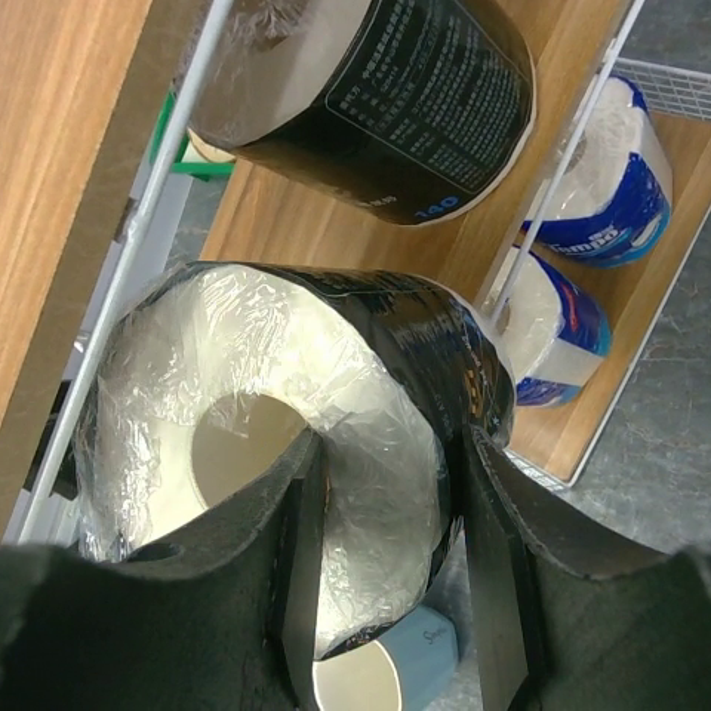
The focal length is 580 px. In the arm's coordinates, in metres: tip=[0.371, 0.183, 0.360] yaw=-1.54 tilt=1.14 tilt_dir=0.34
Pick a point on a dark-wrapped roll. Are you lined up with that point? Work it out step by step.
Dark-wrapped roll: pixel (273, 400)
Spot straight below the gripper: (395, 437)
Offset right in the image ≈ -0.015 m
Offset up in the image ≈ 0.008 m
Image right, in the arm's axes = (cos(yaw), sin(yaw)) = (cos(-1.54), sin(-1.54)) = (0.031, -1.000)
Image up, in the arm's axes = (-sin(yaw), cos(yaw)) = (1.000, 0.031)
Move = offset right · image right + offset up · image up = -0.015 · (0.031, -1.000) + 0.008 · (1.000, 0.031) = (0.008, 0.015) m
Target = tip + move = (0.371, 0.183) + (0.008, 0.015) = (0.379, 0.198) m
Distance to move = √(0.008² + 0.015²) = 0.017 m
Lined up (within 0.02 m)? 0.017 < 0.02, so yes
